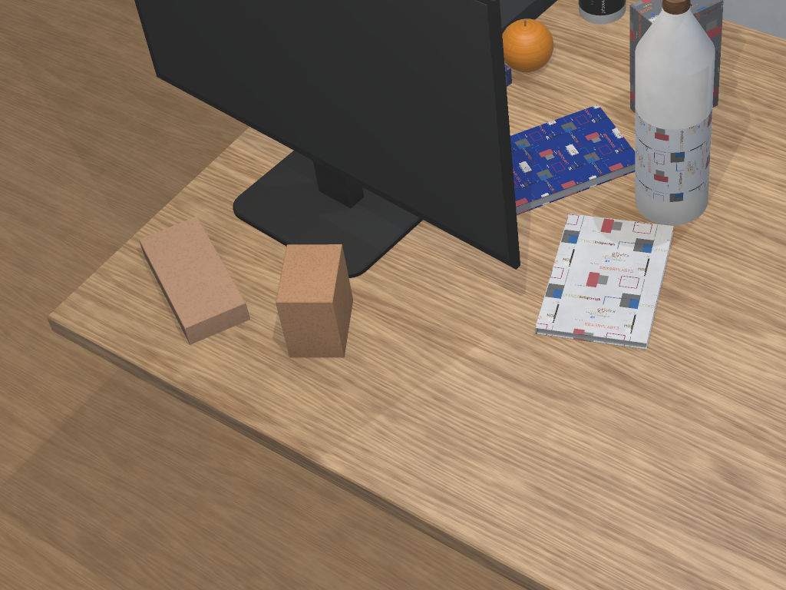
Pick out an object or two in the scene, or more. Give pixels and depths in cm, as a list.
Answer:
- monitor (356, 114): 177.6 cm
- box (315, 301): 172.7 cm

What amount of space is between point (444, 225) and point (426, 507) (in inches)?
13.50

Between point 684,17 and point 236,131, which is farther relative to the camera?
point 236,131

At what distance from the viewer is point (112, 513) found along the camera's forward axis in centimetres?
267.6

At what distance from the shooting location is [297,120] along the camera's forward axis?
1876mm

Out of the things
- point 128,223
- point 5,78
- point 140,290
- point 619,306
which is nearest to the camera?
point 619,306

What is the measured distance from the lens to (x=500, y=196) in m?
1.679

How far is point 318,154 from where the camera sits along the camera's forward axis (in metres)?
1.893

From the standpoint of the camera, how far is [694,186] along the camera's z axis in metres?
1.835

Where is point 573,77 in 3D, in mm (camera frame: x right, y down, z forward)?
(242, -291, 2080)

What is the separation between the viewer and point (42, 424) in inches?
111.36

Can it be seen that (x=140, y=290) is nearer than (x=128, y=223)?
Yes

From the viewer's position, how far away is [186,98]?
340.7cm

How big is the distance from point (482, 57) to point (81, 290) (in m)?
0.646

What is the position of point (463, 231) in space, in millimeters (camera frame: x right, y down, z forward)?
(80, -73, 1777)

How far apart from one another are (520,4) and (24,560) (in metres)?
1.265

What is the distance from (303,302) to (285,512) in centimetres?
98.0

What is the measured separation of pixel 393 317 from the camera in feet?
5.997
